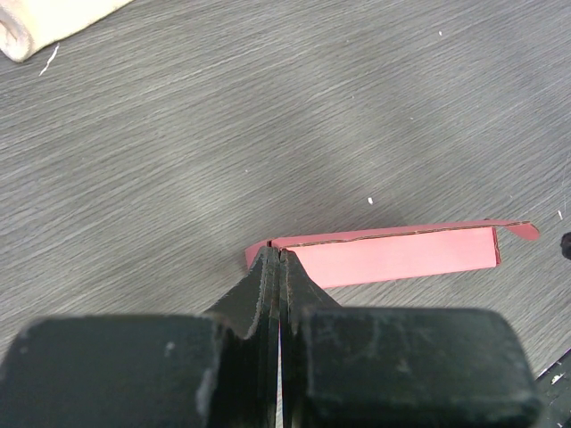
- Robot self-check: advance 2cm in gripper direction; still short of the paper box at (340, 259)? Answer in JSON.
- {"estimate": false}
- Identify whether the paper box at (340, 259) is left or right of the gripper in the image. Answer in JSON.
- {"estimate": "right"}
